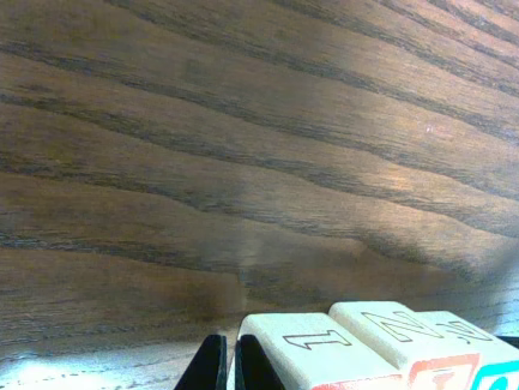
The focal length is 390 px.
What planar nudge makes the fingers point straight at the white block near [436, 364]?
Roughly 0.06 metres to the right and 0.01 metres down.
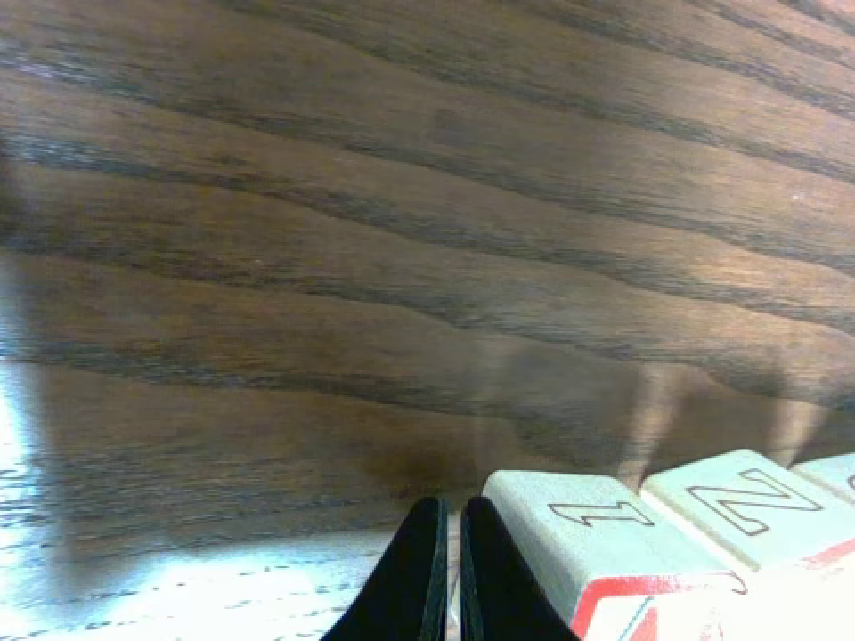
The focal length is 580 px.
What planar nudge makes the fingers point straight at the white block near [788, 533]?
Roughly 0.06 metres to the right and 0.00 metres down.
